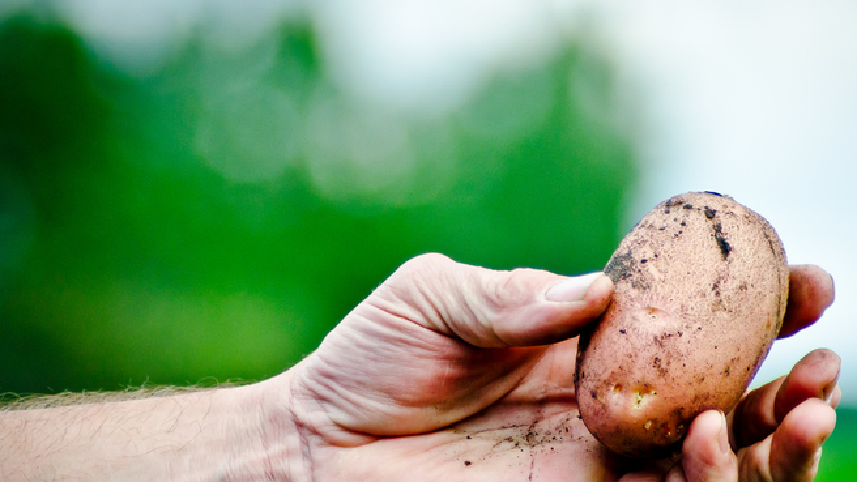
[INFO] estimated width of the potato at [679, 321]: 0.05 m
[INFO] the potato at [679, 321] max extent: 0.08 m
